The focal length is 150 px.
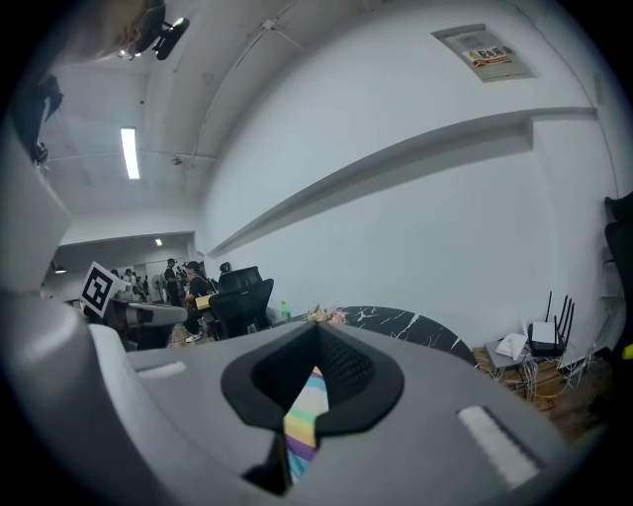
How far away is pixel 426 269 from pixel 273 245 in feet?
4.468

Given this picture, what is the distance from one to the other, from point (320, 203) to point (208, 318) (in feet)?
4.774

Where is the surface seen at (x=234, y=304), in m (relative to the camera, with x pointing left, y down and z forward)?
(0.625, 0.412, 0.968)

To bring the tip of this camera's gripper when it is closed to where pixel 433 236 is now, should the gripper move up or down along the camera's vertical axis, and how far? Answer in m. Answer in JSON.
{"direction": "up", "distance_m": 0.117}

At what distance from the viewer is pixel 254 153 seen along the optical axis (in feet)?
4.442

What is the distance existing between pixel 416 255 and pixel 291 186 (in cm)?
96.7

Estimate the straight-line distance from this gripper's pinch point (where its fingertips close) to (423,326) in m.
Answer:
0.508

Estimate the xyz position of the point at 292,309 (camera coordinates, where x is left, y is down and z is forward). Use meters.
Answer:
(0.291, 0.634, 1.467)

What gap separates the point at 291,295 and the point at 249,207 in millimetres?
1038

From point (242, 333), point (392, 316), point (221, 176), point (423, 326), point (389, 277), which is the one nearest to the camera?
point (423, 326)

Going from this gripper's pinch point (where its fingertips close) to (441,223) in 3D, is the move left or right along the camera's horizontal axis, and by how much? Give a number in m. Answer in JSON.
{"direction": "right", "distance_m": 0.639}

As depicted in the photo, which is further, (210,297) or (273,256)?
(273,256)

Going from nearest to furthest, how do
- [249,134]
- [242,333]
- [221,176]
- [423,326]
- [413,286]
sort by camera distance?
[423,326] → [413,286] → [242,333] → [249,134] → [221,176]

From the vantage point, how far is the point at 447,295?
653mm

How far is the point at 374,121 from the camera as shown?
0.636m

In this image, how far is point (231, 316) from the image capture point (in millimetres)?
991

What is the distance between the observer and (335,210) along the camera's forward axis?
40.71 inches

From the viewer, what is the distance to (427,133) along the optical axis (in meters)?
0.512

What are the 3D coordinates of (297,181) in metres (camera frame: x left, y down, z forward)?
(0.168, -0.491, 1.025)

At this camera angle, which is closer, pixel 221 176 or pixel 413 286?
pixel 413 286

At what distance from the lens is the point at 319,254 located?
1.161 metres

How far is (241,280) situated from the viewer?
991mm

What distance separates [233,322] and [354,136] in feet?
5.048

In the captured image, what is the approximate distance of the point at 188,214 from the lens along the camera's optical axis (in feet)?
9.647

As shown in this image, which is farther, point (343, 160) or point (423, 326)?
point (343, 160)

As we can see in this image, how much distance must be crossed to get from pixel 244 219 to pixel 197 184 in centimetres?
260.5

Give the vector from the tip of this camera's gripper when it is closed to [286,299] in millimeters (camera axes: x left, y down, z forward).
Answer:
(351, 488, 1398)
